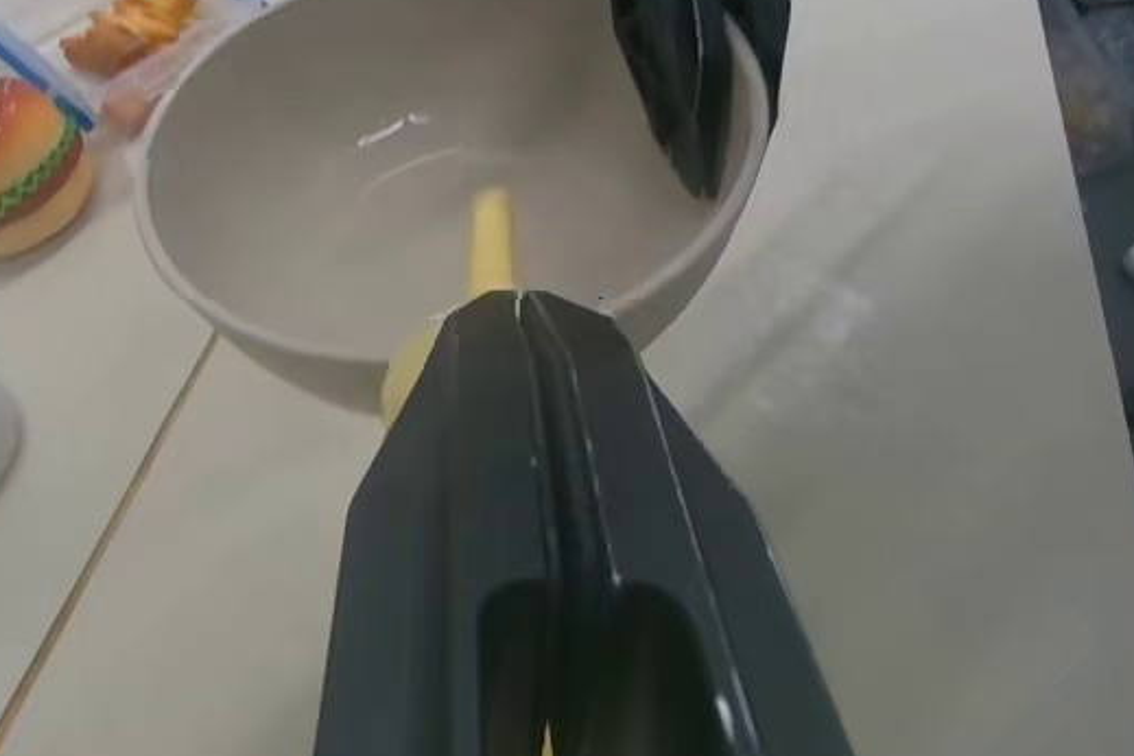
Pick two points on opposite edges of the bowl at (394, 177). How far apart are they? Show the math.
Actual span ≈ 12.8 cm
Opposite edges: (139, 231), (768, 100)
Apparent span = sqrt((768 - 139)^2 + (231 - 100)^2) = 642 px
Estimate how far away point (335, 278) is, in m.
0.211
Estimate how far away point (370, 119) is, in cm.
23.4
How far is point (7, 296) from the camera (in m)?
0.449
